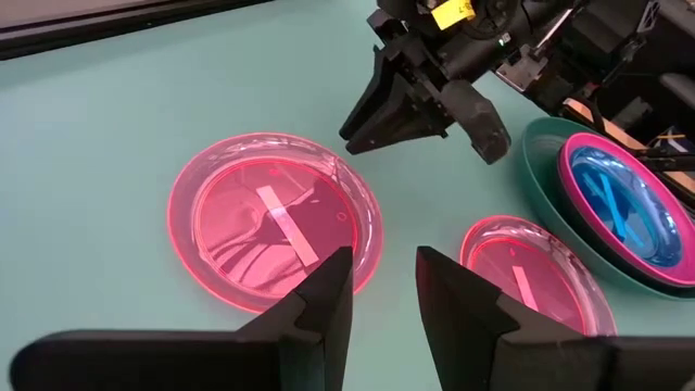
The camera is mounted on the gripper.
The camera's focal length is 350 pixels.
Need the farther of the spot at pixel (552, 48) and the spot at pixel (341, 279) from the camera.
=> The spot at pixel (552, 48).
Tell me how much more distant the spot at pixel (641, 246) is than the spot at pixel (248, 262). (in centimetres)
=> 15.1 cm.
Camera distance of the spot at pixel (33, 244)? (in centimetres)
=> 19.8 cm.
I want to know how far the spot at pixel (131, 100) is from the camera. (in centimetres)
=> 28.0 cm.
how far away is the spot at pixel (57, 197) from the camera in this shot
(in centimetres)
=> 21.8 cm.
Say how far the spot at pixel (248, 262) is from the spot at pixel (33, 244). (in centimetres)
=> 11.9 cm.
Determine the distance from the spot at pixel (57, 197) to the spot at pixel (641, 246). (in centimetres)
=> 53.7 cm.
